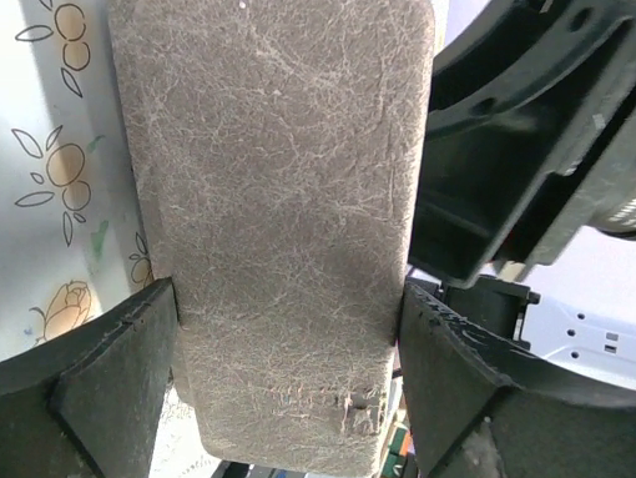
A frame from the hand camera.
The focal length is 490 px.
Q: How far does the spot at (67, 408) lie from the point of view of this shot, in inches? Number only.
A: 3
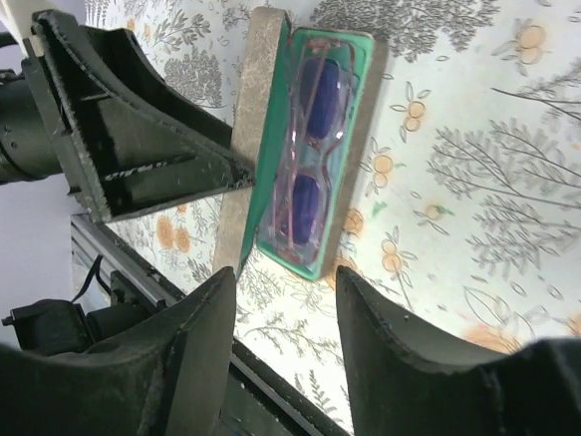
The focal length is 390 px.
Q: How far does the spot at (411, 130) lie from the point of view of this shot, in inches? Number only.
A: 9
